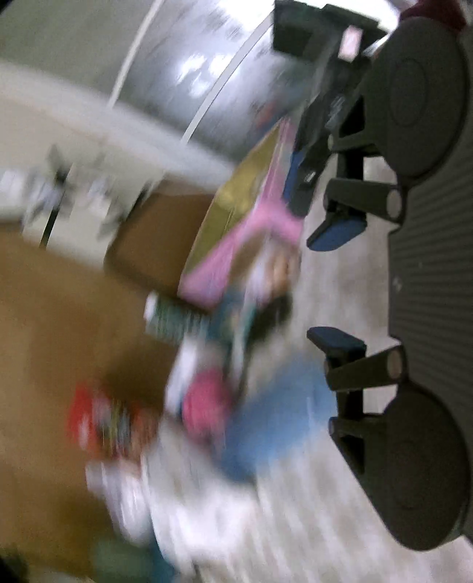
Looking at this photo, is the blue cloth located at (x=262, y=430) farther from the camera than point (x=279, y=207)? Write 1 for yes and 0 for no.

0

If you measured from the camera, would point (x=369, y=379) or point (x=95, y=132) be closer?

Point (x=369, y=379)

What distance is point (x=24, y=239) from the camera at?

42.1 centimeters

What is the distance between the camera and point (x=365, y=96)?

6.3 centimeters

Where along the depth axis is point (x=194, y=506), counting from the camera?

16.1 centimeters

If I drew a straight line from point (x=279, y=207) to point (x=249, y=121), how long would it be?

45.4 centimeters

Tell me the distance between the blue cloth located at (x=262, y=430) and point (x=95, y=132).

86.4 centimeters

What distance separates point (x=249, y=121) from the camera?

63.1 centimeters

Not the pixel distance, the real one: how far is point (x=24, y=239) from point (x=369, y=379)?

63.4 centimeters

